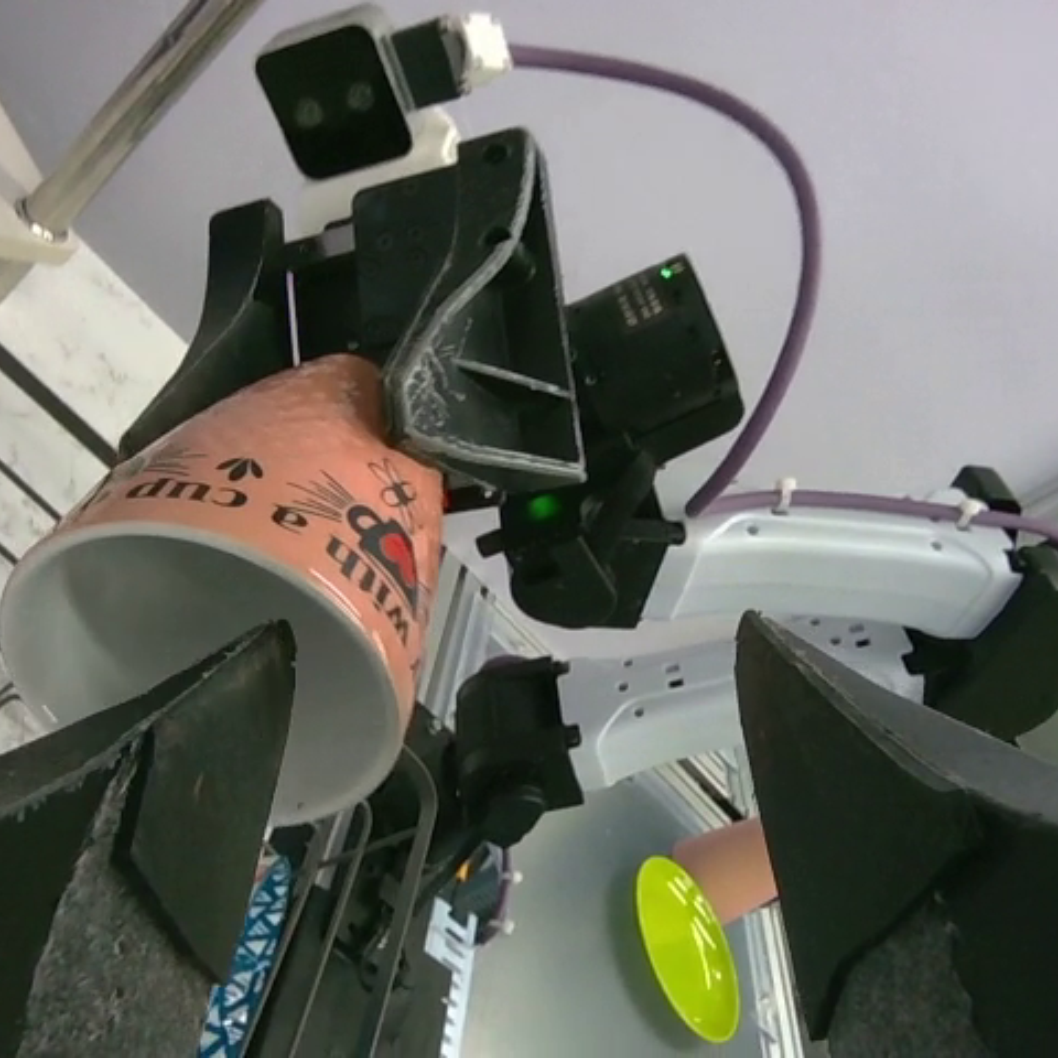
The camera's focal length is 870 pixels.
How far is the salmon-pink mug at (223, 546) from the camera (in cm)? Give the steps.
Real span ≈ 5.6 cm
Opposite edges: (95, 487), (421, 638)
Span in pixels = √((421 − 95)² + (638 − 487)²) = 359 px
Distance = focal length × real span ÷ span in pixels = 870 × 5.6 ÷ 359 = 13.6 cm
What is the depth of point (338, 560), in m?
0.130
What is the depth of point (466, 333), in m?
0.204
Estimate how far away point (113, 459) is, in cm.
46.7
